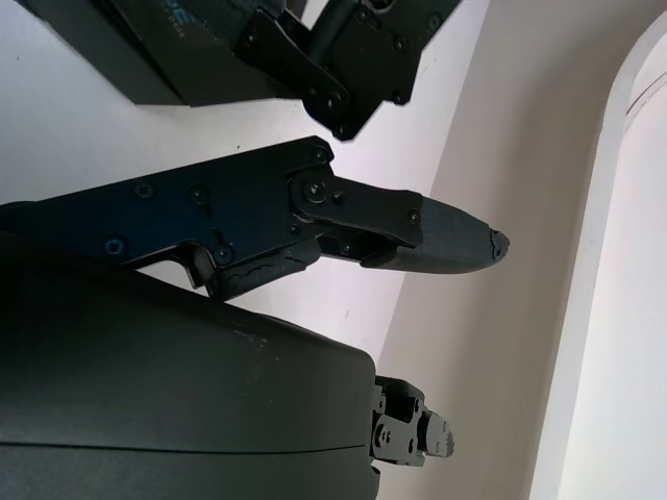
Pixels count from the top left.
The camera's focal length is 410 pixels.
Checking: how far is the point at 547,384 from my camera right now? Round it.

Roughly 57 cm from the viewpoint.

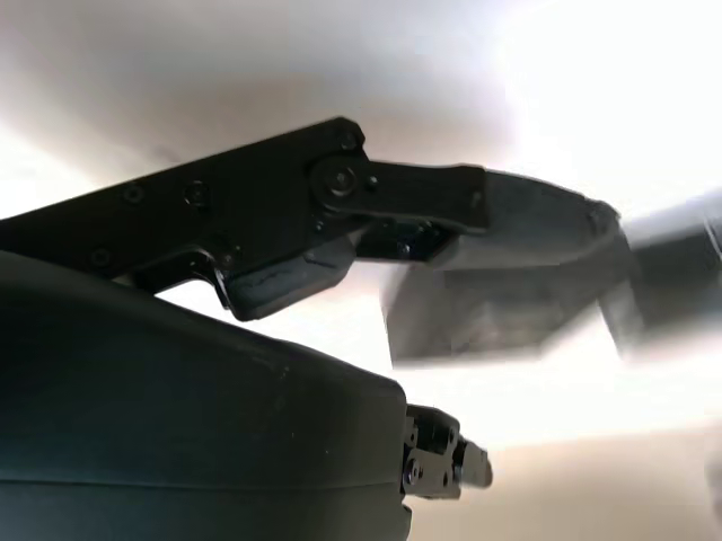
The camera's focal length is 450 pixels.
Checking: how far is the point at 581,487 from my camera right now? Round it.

Roughly 76 cm from the viewpoint.

